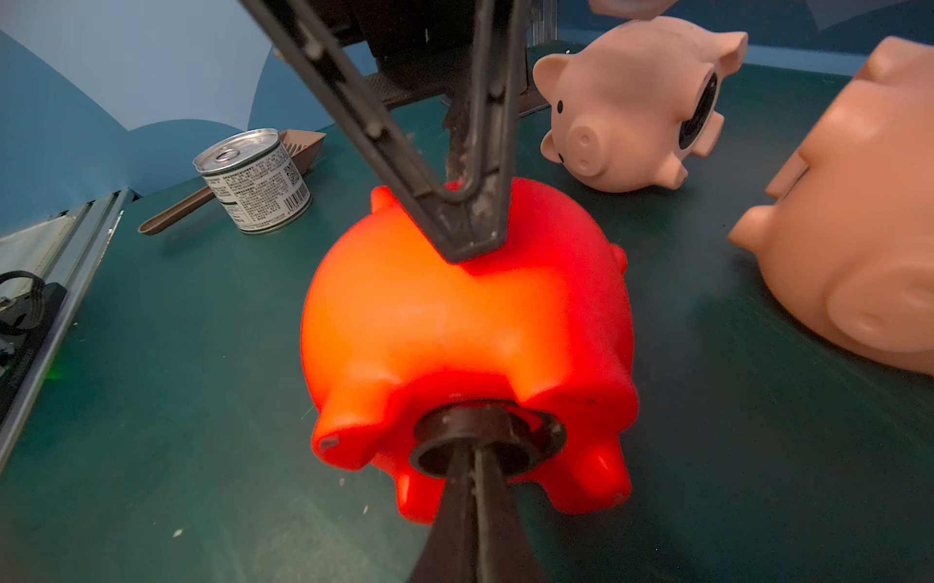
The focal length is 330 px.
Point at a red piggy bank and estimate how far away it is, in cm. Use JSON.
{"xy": [423, 333], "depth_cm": 8.0}
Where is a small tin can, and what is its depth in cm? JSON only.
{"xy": [248, 168], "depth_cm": 28.4}
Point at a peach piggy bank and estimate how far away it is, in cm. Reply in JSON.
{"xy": [630, 94], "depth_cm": 21.0}
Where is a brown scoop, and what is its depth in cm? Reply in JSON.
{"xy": [163, 219], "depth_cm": 32.5}
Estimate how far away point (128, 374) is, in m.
0.214
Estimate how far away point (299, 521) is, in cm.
14.0
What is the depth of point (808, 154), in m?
0.133
